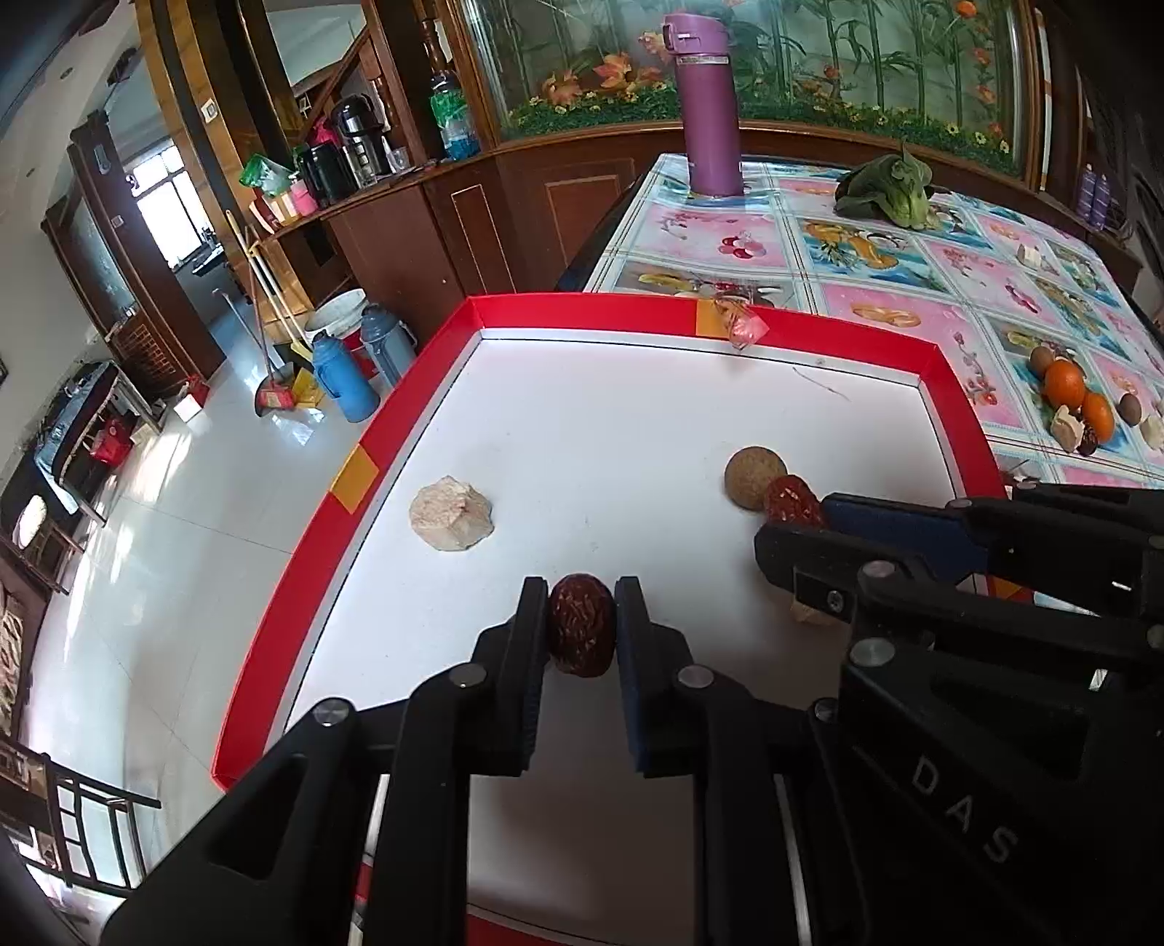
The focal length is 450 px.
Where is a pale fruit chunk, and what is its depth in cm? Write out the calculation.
Pixel: (446, 514)
Opposite edges: (428, 543), (473, 489)
Apparent size = sqrt((473 - 428)^2 + (543 - 489)^2) = 70 px
Physical size ≈ 2.6 cm
Distance = focal length * physical size / apparent size = 450 * 2.6 / 70 = 16.7 cm
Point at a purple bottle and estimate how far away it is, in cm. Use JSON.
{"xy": [721, 169], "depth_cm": 38.5}
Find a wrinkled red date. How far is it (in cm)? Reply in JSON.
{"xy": [580, 599], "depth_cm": 11.3}
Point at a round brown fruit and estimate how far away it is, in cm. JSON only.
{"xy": [754, 468], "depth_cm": 14.6}
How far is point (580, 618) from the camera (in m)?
0.11
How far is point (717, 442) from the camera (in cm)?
18.1
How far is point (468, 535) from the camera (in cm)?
15.8
